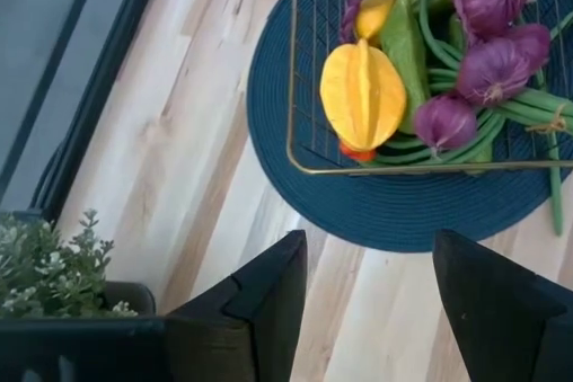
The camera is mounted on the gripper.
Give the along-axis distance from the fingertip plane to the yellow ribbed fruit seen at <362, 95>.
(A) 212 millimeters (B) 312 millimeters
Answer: A
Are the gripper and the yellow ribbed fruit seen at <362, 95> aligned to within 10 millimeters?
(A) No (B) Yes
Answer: A
